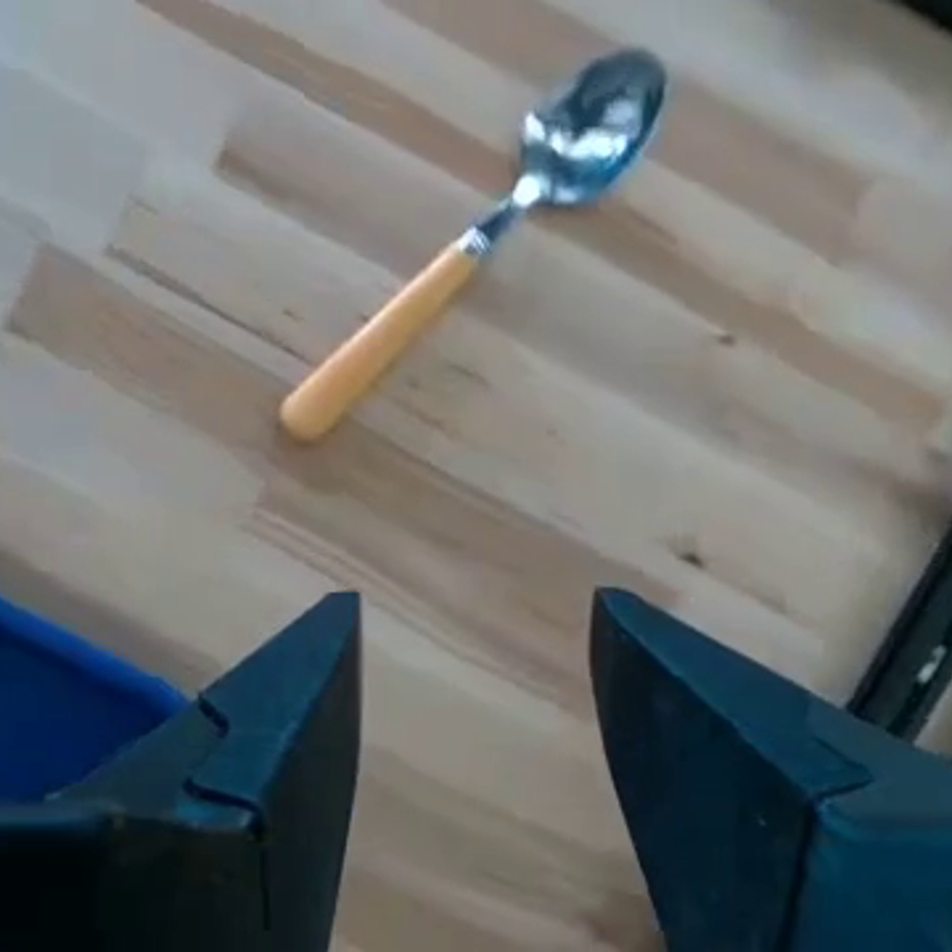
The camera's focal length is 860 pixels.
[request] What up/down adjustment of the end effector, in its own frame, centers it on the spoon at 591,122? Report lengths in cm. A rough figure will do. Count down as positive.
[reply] -7
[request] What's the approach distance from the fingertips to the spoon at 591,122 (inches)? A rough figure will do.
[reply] 10
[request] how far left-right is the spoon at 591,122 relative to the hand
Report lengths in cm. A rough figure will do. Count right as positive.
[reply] 6
